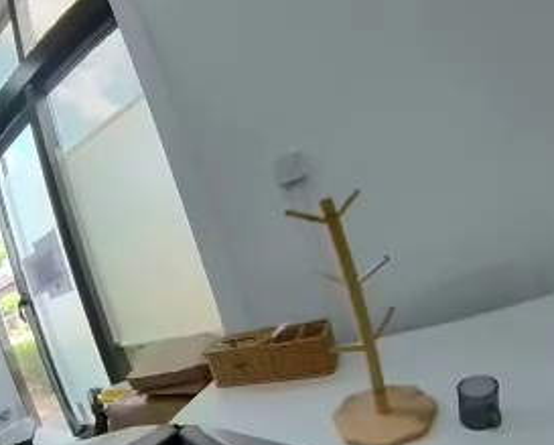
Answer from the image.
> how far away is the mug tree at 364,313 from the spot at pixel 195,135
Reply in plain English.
The actual distance between the spot at pixel 195,135 and the mug tree at 364,313 is close to 83 cm.
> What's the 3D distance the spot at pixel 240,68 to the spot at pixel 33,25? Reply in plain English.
The distance separating the spot at pixel 240,68 and the spot at pixel 33,25 is roughly 202 cm.
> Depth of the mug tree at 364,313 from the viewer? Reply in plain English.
The distance from the camera to the mug tree at 364,313 is 43 cm.
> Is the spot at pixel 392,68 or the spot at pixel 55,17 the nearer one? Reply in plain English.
In the comparison between the spot at pixel 392,68 and the spot at pixel 55,17, the closer to the camera is the spot at pixel 392,68.
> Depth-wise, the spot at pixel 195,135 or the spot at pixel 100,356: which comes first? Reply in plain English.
For the spot at pixel 195,135 versus the spot at pixel 100,356, closer to the camera is the spot at pixel 195,135.
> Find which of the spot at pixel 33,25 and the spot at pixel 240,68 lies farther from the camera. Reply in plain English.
Given the spot at pixel 33,25 and the spot at pixel 240,68, the farther one from the lens is the spot at pixel 33,25.
